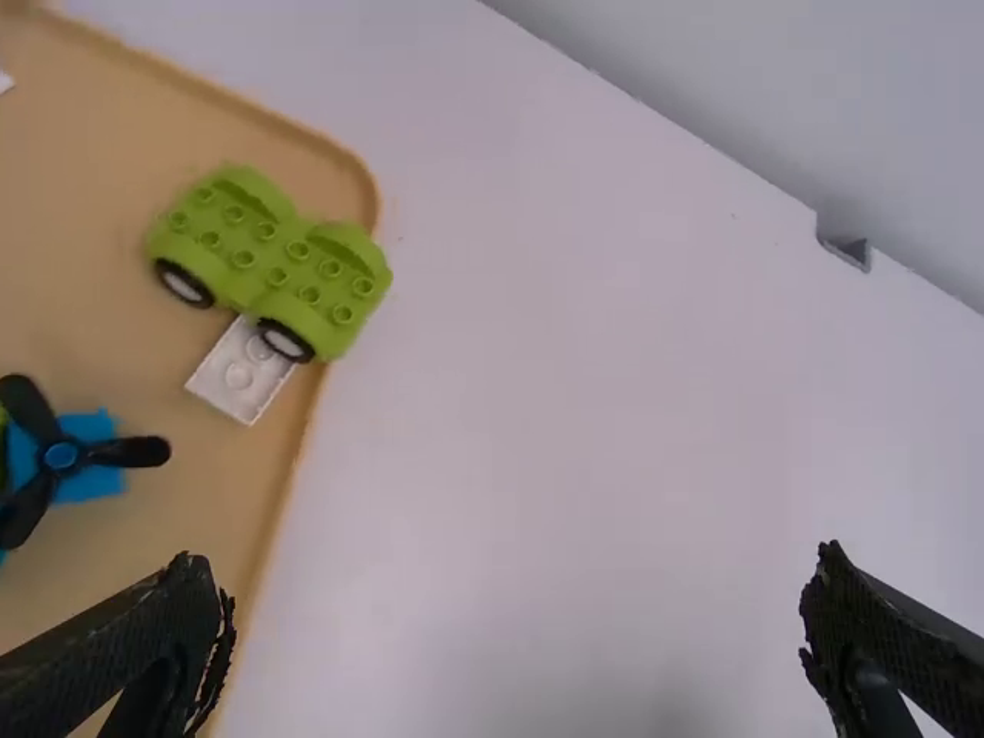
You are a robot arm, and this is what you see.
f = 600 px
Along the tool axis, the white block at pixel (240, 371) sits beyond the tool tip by 16 centimeters.
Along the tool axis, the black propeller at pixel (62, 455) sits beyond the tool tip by 11 centimeters.
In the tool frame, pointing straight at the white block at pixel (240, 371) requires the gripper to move down.
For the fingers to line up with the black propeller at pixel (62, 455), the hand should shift 16 centimeters to the left.
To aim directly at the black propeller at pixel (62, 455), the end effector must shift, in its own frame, down.
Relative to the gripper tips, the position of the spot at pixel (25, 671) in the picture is lower.
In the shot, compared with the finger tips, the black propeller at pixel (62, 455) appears higher.
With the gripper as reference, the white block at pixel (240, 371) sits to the left.
